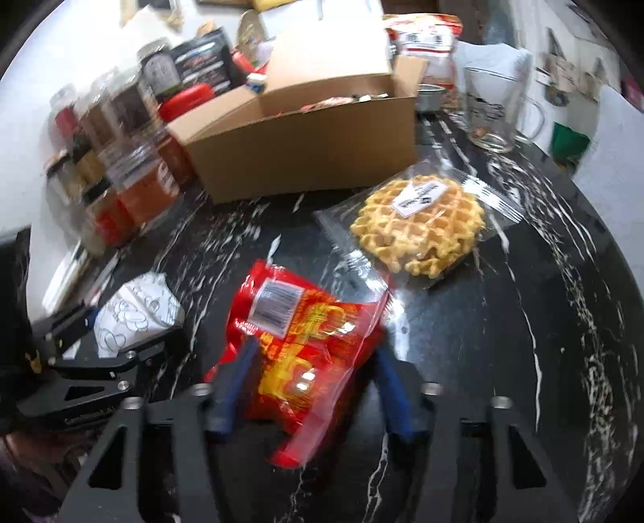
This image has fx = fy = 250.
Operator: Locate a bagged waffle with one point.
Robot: (419, 225)
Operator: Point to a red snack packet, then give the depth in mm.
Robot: (306, 346), 109mm
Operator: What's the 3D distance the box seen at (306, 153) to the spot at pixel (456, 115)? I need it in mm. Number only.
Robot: 368
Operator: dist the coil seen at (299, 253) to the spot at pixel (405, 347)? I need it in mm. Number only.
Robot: Not visible
